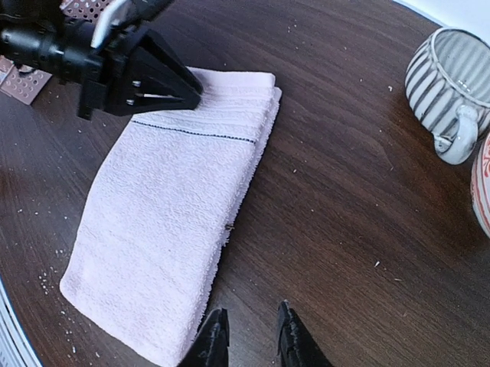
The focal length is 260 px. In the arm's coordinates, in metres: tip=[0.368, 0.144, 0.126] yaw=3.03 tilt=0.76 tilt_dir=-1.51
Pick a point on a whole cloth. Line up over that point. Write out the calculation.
Whole cloth: at (168, 207)
Going straight down, the gripper lands at: (276, 294)
Error right in the picture ≈ -0.094 m
Error up in the picture ≈ 0.075 m
Picture right, in the arm's axes = (cos(yaw), sin(yaw)) = (cos(3.03), sin(3.03)) = (-0.994, 0.111)
Picture up, in the arm's axes = (-sin(yaw), cos(yaw)) = (-0.111, -0.994)
Move = error right × picture right + error up × picture up = -0.094 × (-0.994, 0.111) + 0.075 × (-0.111, -0.994) = (0.085, -0.085) m
Target = tip + move = (0.368, 0.144) + (0.085, -0.085) = (0.453, 0.059) m
Distance to move = √(0.085² + (-0.085)²) = 0.120 m
Lined up before the move (within 0.02 m)? 0.120 ≥ 0.02, so no
